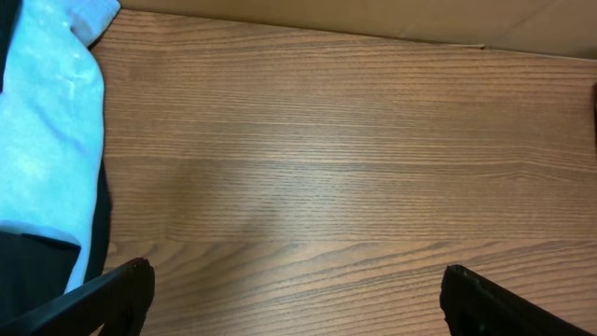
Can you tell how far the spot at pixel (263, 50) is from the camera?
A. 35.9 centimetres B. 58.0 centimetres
A. 35.9 centimetres

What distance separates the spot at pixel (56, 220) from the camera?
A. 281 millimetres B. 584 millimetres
A. 281 millimetres

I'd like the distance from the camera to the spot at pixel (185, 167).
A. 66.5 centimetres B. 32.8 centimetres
B. 32.8 centimetres

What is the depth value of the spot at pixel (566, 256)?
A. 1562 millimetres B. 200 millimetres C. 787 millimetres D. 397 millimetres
D. 397 millimetres

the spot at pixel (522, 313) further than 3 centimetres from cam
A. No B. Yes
B. Yes

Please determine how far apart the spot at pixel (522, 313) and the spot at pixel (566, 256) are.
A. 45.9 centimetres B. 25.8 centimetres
A. 45.9 centimetres

